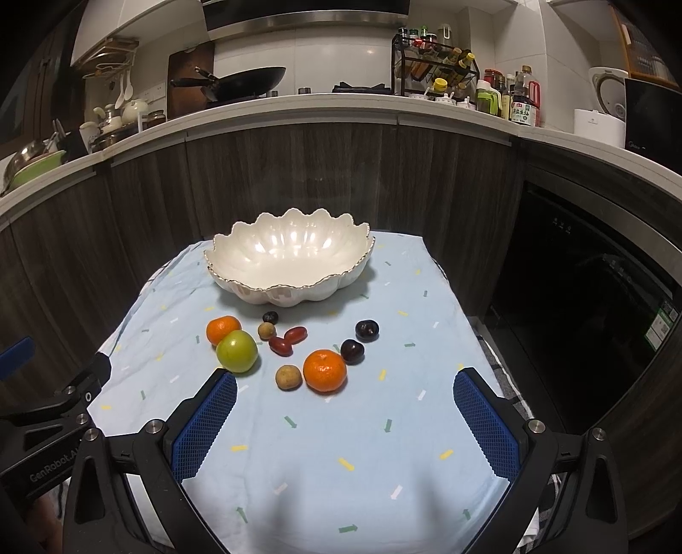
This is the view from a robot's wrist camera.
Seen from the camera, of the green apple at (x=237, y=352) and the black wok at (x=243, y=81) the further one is the black wok.
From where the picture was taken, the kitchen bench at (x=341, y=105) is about 519 millimeters away.
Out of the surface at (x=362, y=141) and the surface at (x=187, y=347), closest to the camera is the surface at (x=187, y=347).
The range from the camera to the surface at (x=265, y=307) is 381 millimeters.
